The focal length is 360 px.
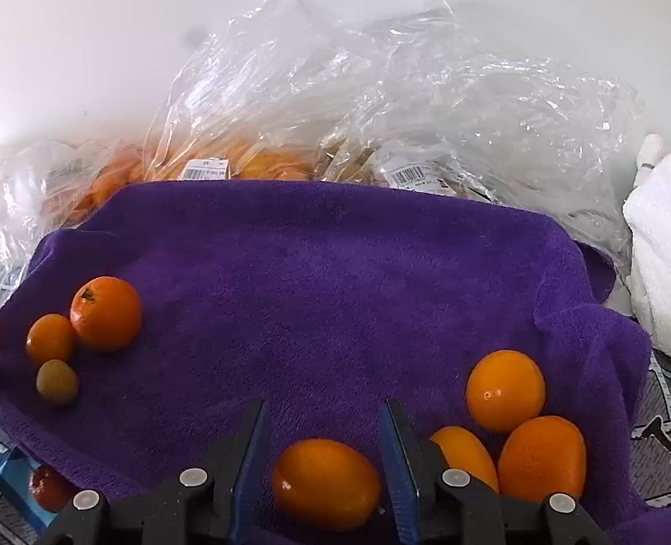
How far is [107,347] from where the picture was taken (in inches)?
6.34

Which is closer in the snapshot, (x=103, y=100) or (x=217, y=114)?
(x=217, y=114)

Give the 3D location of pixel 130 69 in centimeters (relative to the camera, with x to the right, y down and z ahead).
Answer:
(-24.2, -25.7, 33.8)

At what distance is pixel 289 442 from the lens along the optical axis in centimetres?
13.4

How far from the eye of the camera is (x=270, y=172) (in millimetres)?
281

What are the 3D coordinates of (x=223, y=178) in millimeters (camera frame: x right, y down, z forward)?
(-89, -78, 278)

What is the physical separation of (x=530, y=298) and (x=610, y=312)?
6.3cm

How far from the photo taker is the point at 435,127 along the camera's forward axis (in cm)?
27.2

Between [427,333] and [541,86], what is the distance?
0.703 feet

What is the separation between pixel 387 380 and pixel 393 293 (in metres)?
0.058

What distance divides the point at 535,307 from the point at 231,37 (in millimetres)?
306

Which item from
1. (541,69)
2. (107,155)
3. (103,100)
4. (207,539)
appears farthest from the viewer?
(103,100)

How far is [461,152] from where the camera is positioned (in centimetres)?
24.6

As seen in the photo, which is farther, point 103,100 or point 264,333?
point 103,100

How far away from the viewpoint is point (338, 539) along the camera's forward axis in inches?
4.00

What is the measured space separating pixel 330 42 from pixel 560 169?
0.225 meters

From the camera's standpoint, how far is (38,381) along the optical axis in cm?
13.4

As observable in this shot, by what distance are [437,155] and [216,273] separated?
17.2cm

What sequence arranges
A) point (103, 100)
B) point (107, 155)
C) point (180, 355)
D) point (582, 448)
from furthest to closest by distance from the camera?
point (103, 100) > point (107, 155) > point (180, 355) > point (582, 448)

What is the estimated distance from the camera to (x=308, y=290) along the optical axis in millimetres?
204

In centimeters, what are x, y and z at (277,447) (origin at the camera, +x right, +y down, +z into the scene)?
(-2.3, 7.0, 13.2)

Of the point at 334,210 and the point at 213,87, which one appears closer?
the point at 334,210

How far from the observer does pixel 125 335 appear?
166mm
